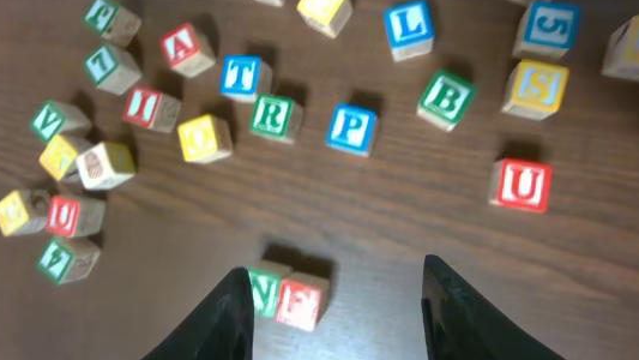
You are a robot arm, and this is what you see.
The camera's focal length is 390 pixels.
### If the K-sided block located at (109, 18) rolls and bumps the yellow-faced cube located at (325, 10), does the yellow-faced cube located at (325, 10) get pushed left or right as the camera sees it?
Right

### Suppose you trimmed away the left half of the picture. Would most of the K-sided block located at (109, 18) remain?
No

